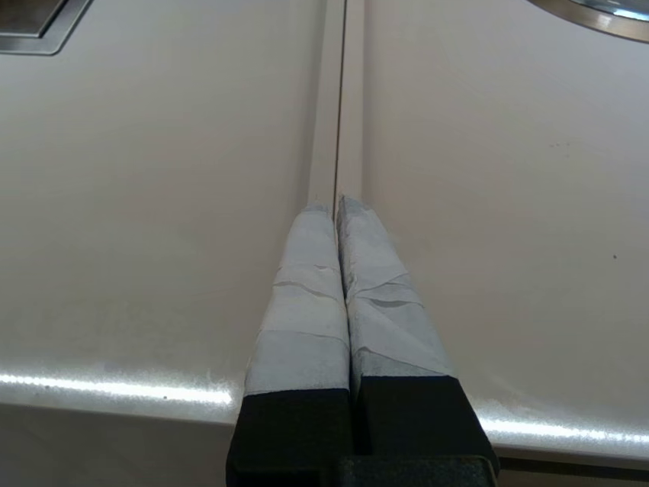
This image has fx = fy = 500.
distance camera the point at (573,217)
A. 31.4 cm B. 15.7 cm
A.
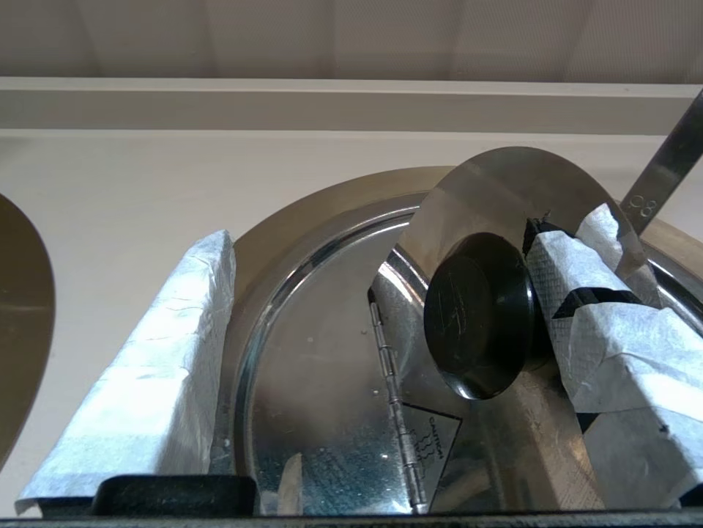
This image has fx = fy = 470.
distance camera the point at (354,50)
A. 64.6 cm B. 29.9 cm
B.
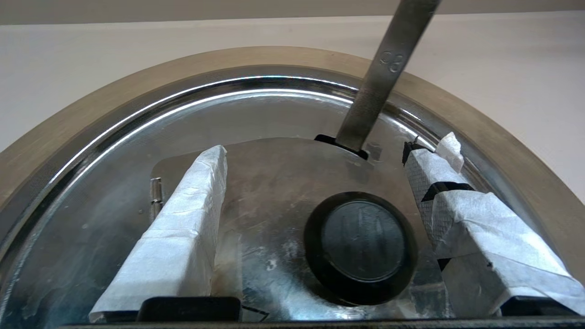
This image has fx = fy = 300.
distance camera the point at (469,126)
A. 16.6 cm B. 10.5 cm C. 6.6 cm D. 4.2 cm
A.
